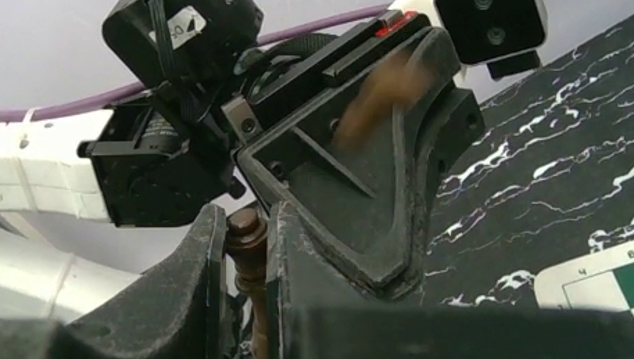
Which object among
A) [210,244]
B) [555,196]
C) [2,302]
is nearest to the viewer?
[210,244]

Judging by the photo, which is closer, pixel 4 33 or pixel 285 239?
pixel 285 239

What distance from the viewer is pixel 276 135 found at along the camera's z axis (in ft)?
0.746

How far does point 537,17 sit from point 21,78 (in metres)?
0.582

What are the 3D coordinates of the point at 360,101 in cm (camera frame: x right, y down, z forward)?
(1.7, -3.1, 23.6)

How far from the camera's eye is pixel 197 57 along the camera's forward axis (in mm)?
283

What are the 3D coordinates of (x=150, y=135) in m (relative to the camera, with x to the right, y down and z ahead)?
(-0.094, -0.025, 0.333)

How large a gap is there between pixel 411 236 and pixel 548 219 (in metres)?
0.390

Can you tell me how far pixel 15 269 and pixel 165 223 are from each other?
15.2cm

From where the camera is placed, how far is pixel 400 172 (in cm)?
20.3

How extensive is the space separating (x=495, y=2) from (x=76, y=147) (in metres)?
0.234

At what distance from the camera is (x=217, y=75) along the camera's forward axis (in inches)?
11.51

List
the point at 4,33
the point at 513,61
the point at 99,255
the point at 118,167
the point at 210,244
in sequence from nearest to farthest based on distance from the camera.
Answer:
the point at 210,244 → the point at 513,61 → the point at 118,167 → the point at 4,33 → the point at 99,255

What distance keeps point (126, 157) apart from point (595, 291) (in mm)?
355

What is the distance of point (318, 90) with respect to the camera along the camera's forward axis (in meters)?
0.250

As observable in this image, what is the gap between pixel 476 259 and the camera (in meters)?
0.546

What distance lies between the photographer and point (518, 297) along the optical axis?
49.7 cm

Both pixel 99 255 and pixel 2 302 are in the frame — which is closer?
pixel 2 302

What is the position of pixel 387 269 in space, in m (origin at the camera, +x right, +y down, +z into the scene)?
(0.020, 0.025, 0.175)

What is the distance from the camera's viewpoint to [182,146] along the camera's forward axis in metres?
0.319

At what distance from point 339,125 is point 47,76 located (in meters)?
0.539

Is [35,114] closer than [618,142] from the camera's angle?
Yes

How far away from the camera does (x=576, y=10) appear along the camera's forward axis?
70.6cm
